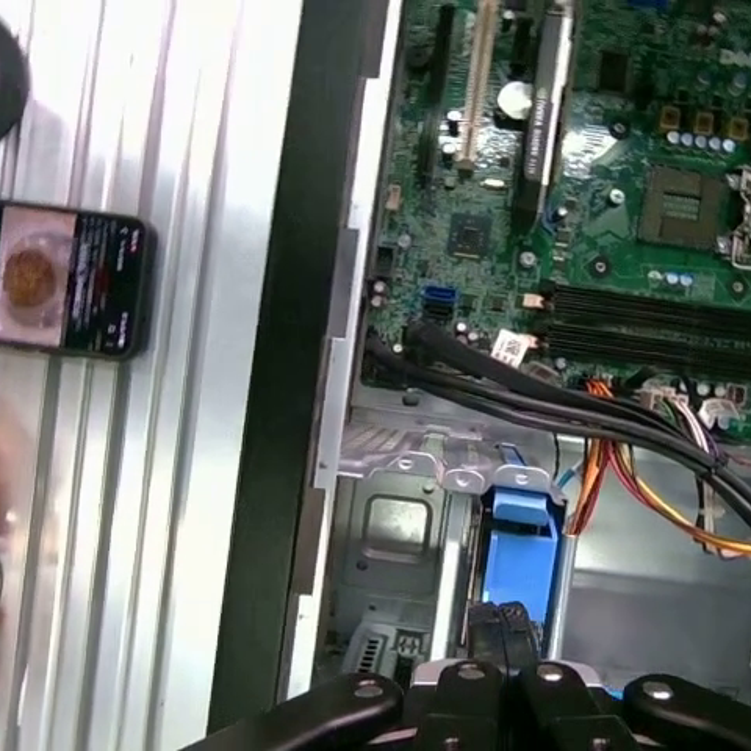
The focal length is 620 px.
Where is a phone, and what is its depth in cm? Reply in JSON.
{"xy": [57, 277], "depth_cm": 33.3}
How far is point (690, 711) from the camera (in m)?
0.100
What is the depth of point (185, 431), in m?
0.348
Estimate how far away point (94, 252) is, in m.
0.333
